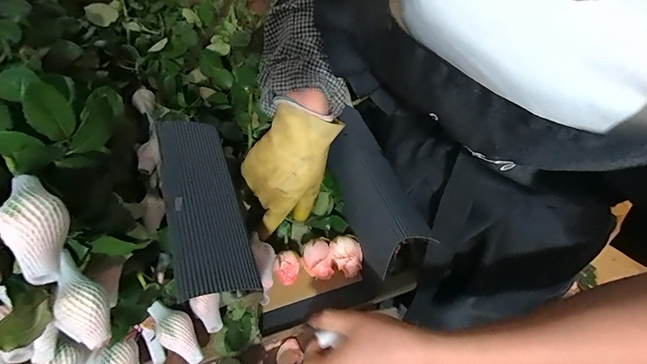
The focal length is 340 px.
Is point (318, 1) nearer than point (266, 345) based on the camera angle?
Yes

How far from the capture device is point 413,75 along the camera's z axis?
214 mm

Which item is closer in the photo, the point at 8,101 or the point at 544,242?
the point at 8,101

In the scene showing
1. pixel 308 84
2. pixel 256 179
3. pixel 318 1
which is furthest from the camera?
pixel 256 179

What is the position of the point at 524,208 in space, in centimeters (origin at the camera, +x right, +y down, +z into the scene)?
(20.8, 2.7, 34.8)

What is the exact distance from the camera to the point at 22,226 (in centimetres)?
21.1

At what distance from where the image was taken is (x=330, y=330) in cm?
33.8

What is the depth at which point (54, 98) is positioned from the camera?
260mm

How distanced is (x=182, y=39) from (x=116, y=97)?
0.370 metres

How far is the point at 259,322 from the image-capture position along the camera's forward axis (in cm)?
41.6

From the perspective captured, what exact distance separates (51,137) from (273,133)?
192mm

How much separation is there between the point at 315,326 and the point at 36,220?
25.2 centimetres

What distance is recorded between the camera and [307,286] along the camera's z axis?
445mm

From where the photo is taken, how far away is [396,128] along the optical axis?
16.34 inches

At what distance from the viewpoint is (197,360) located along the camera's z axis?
369 mm

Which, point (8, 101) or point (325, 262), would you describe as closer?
point (8, 101)

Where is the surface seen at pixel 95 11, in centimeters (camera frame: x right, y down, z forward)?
(-41.6, -31.3, 61.4)

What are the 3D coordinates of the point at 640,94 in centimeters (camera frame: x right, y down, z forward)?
(14.9, -4.1, 15.9)

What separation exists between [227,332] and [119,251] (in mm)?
170

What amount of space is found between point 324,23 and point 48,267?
0.244 meters

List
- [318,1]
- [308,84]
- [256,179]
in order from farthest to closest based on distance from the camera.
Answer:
[256,179]
[308,84]
[318,1]

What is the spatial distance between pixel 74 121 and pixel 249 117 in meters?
0.318

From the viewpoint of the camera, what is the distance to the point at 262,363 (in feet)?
1.372
